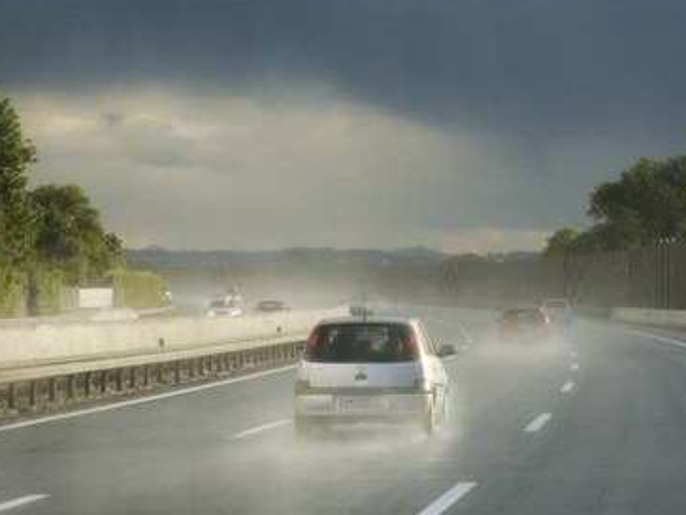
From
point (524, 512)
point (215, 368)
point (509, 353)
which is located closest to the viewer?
point (524, 512)

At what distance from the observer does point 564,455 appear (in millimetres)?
15404

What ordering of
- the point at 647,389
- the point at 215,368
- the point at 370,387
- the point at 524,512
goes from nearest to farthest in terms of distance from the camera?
the point at 524,512
the point at 370,387
the point at 647,389
the point at 215,368

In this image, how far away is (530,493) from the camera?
1242 centimetres

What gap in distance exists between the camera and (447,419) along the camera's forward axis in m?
19.8

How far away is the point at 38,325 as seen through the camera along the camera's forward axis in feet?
83.7

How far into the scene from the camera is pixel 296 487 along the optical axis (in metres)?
13.0

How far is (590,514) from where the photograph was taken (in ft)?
36.6

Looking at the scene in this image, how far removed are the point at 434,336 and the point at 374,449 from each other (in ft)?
135

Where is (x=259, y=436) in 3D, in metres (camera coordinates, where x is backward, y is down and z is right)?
(-17.97, 2.09, -0.98)

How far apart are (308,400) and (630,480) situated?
4232 mm

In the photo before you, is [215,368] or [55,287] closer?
[215,368]

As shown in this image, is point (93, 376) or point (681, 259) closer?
point (93, 376)

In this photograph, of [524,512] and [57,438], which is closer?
[524,512]

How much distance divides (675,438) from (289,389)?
36.0 feet

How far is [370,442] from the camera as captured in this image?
17.2 m

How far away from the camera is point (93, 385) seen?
27039 millimetres

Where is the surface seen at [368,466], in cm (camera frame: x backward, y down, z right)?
(-1471, 200, 24)

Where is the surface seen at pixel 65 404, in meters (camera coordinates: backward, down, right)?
(-23.93, 2.27, -4.30)

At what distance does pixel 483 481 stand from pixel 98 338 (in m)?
15.2

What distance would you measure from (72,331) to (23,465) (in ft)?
37.2

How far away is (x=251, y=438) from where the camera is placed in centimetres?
1772

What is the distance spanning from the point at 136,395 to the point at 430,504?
15.1 metres
